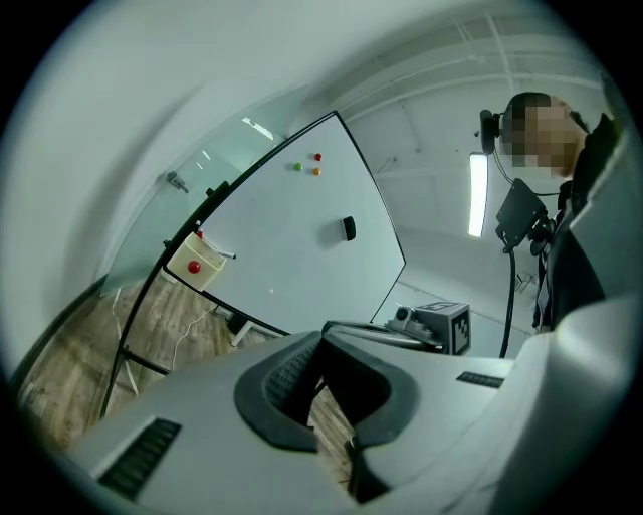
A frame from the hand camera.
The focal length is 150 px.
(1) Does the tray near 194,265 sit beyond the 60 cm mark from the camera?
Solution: No.
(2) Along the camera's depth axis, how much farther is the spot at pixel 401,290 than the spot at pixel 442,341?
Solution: 300.1 cm.
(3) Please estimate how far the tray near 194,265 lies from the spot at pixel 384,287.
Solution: 108.1 cm.
